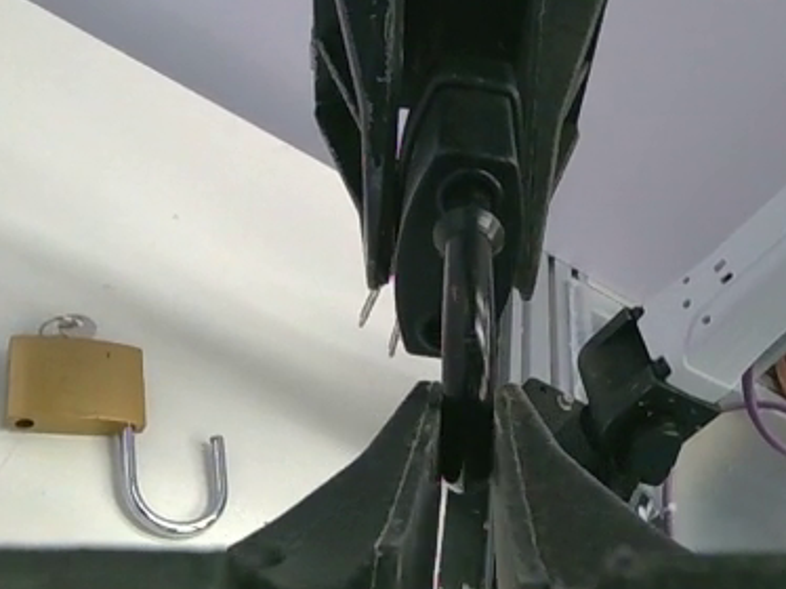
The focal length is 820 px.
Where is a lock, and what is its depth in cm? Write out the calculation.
Pixel: (70, 383)
Opposite edges: (75, 337), (75, 434)
Span in pixels = 434 - 337 = 97 px
Actual span ≈ 5.3 cm
Distance from the camera = focal length · actual span / span in pixels = 820 · 5.3 / 97 = 44.8 cm
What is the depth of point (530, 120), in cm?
20.0
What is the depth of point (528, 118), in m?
0.201
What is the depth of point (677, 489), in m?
0.682
